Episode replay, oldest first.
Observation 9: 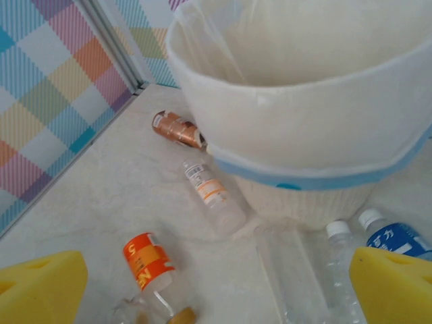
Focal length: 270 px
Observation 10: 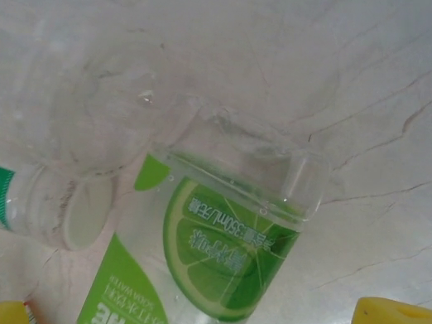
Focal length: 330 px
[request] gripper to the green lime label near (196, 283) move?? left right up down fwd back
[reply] Right: 2 mm, up: 3 mm, forward: 10 mm.
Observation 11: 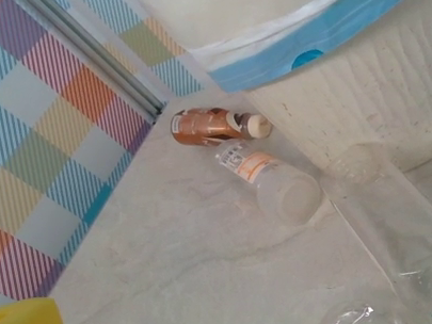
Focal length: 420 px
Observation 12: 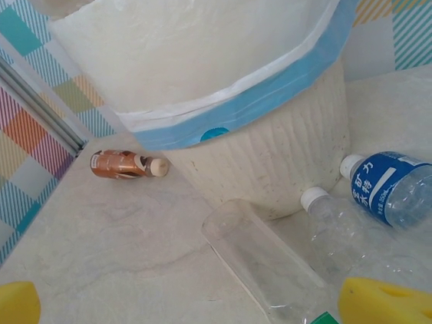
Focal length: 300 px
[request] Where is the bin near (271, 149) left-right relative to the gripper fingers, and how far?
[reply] Right: 83 mm.
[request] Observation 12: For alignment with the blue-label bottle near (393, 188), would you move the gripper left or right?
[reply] Right.
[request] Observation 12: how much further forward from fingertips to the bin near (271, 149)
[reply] 207 mm.
